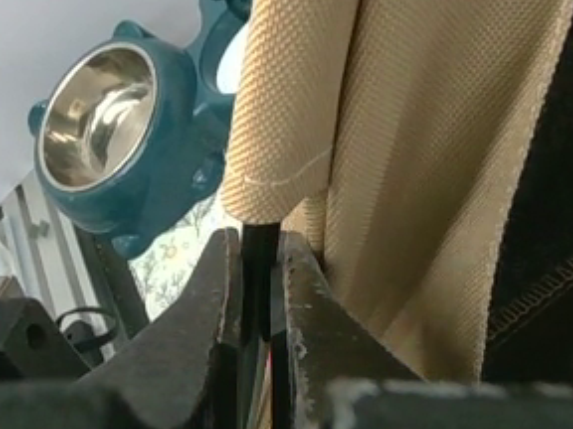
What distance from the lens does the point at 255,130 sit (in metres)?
0.104

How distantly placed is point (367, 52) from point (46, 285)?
1.849 feet

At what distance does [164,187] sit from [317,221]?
0.428m

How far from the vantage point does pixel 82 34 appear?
65.5 cm

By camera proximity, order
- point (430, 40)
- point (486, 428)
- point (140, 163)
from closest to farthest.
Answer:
point (486, 428) → point (430, 40) → point (140, 163)

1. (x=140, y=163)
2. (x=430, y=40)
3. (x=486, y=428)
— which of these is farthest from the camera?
(x=140, y=163)

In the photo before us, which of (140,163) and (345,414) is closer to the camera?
(345,414)

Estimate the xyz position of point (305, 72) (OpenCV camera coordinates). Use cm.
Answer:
(0.2, -1.8, 9.9)

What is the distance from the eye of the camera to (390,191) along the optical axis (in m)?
0.126

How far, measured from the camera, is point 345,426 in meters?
0.034

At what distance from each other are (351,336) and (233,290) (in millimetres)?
22

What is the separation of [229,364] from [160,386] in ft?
0.037

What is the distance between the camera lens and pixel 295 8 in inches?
3.70

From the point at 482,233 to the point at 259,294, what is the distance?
0.144 ft

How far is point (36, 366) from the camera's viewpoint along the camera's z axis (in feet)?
0.691

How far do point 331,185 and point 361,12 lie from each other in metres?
0.029

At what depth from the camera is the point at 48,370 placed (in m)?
0.214

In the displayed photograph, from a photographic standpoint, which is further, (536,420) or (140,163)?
(140,163)

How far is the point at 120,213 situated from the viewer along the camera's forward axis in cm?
55.1

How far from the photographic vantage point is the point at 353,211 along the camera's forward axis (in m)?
0.123

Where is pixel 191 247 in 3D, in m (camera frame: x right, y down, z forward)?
(-0.065, 0.022, 0.538)

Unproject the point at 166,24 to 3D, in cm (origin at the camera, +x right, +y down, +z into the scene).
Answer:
(-10.7, -16.9, 68.0)

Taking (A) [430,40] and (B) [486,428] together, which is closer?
(B) [486,428]
